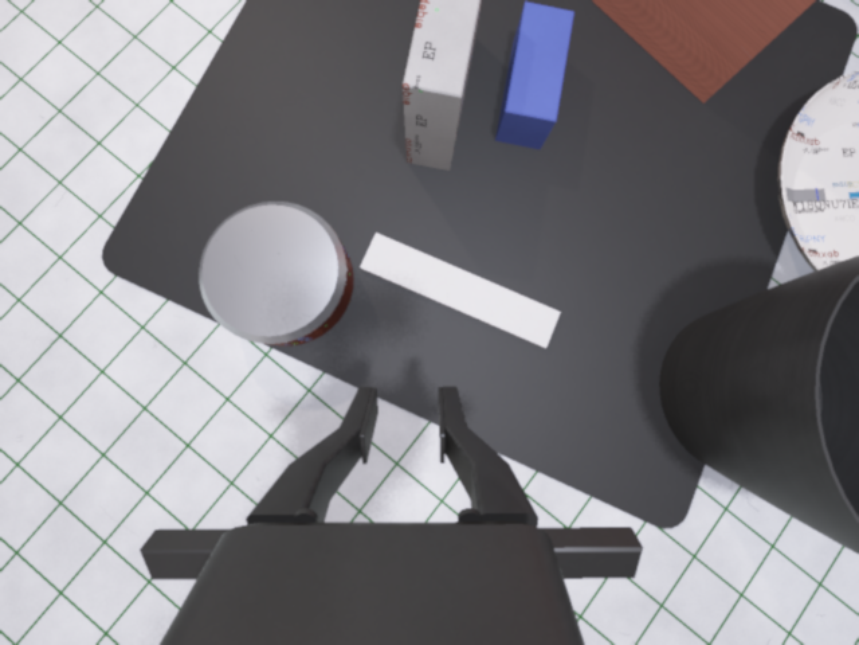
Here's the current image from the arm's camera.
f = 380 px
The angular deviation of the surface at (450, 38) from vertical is 90°.
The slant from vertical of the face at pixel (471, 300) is 90°.
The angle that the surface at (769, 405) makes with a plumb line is 7°.
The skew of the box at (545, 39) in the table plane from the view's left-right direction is 79°.
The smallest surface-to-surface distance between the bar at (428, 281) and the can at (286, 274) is 0.2 inches.
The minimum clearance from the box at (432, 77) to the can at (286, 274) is 2.8 inches.
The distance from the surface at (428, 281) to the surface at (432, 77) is 4.5 inches.
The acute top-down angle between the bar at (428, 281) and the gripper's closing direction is 24°.
